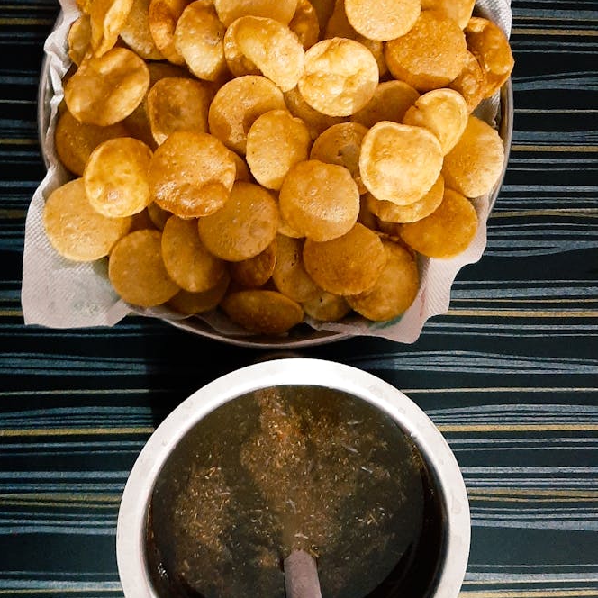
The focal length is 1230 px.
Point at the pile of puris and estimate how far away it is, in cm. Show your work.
Location: (274, 112)
Endpoints: (62, 158), (511, 58)
Size in pixels = sqrt((511 - 62)^2 + (158 - 58)^2) = 460 px
Physical size ≈ 26.8 cm
Distance = focal length * physical size / size in pixels = 1230 * 26.8 / 460 = 71.7 cm
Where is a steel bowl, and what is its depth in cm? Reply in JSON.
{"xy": [301, 332], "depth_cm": 72.3}
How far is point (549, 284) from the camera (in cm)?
79.5
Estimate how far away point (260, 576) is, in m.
0.631
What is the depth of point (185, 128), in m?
0.719
